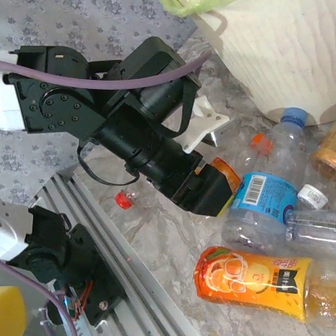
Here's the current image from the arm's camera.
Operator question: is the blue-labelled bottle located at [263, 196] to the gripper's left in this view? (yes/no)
No
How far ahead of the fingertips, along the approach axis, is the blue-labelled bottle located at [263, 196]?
Approximately 25.0 cm.
